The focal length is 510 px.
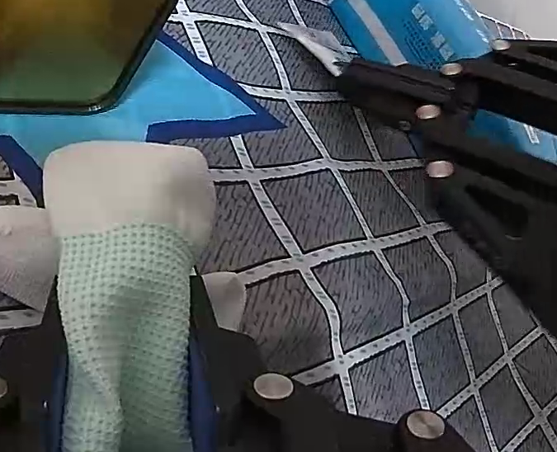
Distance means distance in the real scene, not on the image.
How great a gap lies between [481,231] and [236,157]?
0.303ft

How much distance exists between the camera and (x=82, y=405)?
8.0 centimetres

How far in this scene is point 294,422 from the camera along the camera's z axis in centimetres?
7.5

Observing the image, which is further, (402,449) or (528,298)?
(528,298)

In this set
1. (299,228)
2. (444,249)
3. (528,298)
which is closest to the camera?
(528,298)

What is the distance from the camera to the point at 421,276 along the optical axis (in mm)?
216

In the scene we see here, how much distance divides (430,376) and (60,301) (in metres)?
0.159

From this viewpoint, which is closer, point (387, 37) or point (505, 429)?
point (505, 429)

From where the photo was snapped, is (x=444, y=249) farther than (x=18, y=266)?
Yes

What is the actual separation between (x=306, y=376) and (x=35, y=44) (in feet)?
0.420

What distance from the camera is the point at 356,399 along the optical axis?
0.167 m

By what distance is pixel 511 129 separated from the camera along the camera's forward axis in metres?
0.228

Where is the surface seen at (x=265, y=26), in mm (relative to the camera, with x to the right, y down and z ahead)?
(-3, -98, 241)

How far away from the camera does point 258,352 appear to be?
9.4cm

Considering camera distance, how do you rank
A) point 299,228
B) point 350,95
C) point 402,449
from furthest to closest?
point 350,95 → point 299,228 → point 402,449

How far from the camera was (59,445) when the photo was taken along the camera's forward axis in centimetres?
7.3

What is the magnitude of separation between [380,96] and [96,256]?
0.479 feet

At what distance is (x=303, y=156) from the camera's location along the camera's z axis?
20.9 cm

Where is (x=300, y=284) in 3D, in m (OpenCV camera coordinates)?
(0.008, 0.020, 0.172)

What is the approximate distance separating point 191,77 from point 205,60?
1.5 centimetres

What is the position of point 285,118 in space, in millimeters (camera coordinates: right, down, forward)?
(4, -46, 217)

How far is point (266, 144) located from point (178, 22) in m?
0.066

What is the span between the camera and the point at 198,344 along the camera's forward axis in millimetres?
93
